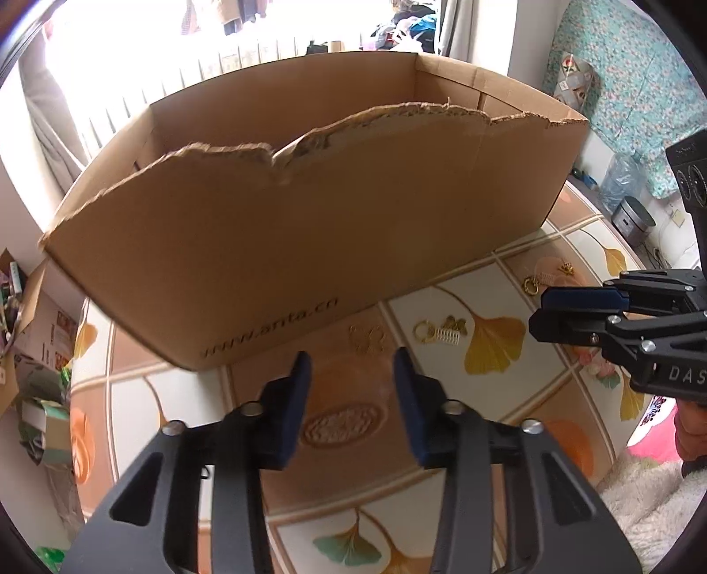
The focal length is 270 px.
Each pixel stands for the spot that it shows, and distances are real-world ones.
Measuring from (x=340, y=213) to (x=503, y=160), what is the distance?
7.8 cm

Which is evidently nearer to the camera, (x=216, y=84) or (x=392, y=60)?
(x=216, y=84)

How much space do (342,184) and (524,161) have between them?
0.317ft

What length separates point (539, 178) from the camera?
0.121 meters

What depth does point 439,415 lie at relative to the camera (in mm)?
77

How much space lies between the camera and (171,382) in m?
0.125

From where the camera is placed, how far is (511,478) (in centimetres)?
5.7

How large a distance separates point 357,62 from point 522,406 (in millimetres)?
307

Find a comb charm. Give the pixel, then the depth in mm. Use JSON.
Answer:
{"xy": [438, 332], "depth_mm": 140}

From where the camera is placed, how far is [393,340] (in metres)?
0.139

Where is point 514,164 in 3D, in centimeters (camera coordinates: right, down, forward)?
(7.7, -6.0, 10.0)

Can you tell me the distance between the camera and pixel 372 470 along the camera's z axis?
4.03 inches

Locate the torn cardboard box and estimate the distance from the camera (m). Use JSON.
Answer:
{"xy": [309, 230], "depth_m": 0.085}

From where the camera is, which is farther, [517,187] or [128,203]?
[517,187]

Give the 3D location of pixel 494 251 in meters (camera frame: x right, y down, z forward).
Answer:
(0.102, -0.029, 0.173)

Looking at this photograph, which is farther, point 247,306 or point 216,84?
point 216,84

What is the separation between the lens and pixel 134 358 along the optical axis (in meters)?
0.132

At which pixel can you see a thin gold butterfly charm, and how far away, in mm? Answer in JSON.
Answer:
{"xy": [366, 339], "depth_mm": 140}

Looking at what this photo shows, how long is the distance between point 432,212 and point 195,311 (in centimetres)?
10.1

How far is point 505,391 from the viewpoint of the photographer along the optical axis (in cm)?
11.9
